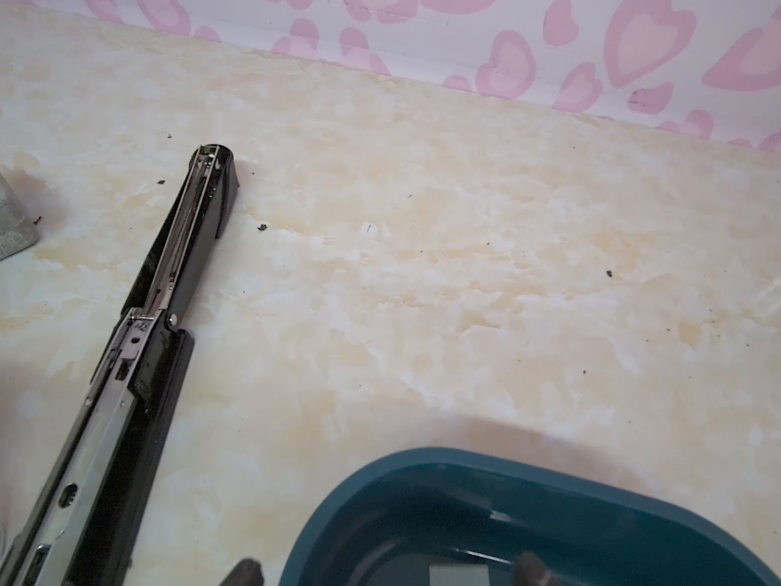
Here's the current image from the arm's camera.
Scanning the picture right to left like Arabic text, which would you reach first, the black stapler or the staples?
the staples
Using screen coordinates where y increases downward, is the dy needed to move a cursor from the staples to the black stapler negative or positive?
negative
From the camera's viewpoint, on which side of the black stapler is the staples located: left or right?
right
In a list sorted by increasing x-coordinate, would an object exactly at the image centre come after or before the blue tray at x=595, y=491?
before
